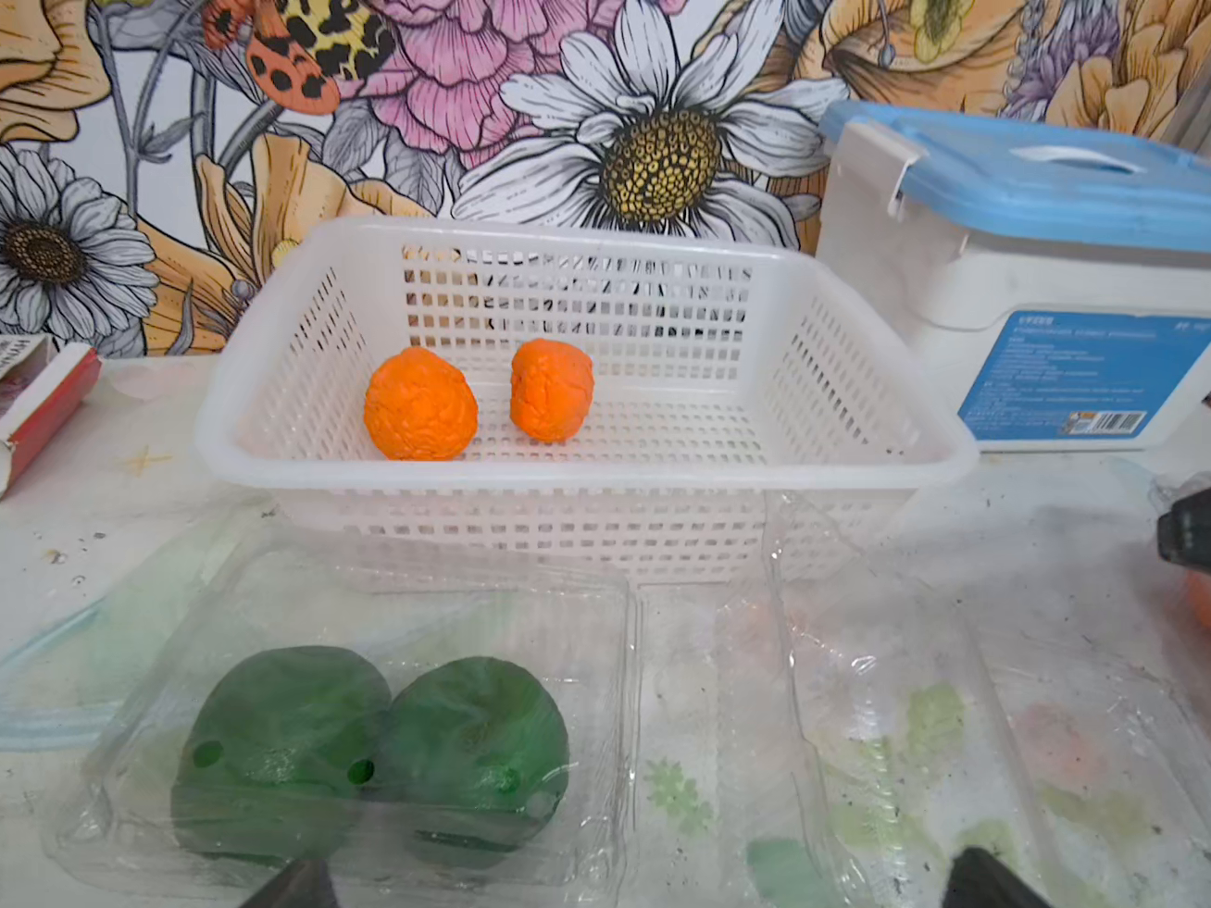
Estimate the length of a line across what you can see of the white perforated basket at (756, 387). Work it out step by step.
Real span ≈ 34.8 cm
Edges: (216, 368), (971, 439)
Span in the image = √((971 − 216)² + (439 − 368)²) = 758 px
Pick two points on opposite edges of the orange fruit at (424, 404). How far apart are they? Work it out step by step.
Real span ≈ 6.3 cm
Edges: (365, 404), (476, 404)
Span in the image = 476 − 365 = 111 px
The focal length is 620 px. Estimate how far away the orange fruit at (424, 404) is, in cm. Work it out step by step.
Distance from the camera = focal length × real span / span in the image = 620 × 6.3 / 111 = 35.2 cm
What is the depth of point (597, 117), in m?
0.483
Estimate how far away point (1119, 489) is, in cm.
47.7
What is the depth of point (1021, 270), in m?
0.380
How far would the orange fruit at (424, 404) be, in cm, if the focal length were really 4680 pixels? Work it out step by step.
Distance from the camera = focal length × real span / span in the image = 4680 × 6.3 / 111 = 265.6 cm
